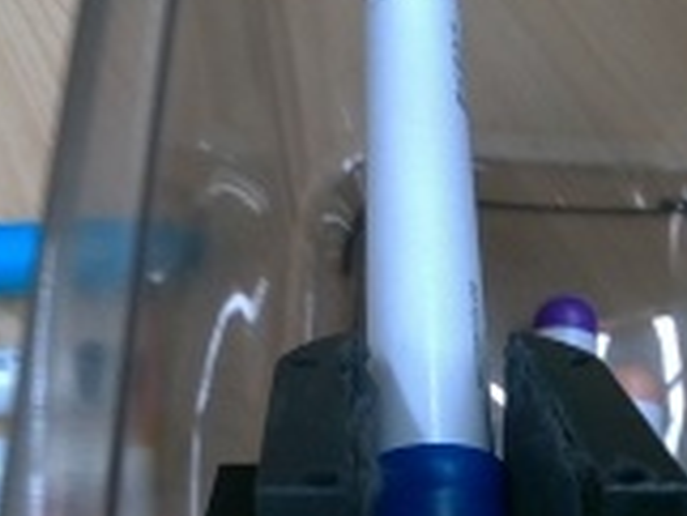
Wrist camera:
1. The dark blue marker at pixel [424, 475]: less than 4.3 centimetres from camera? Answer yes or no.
no
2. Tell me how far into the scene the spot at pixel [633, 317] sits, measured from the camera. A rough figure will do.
That's 23 centimetres.
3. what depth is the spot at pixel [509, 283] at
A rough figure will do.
Around 23 centimetres.
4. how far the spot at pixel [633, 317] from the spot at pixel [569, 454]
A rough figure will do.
Looks like 16 centimetres.
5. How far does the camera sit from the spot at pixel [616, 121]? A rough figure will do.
It's 25 centimetres away.
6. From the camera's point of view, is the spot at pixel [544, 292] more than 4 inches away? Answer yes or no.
yes
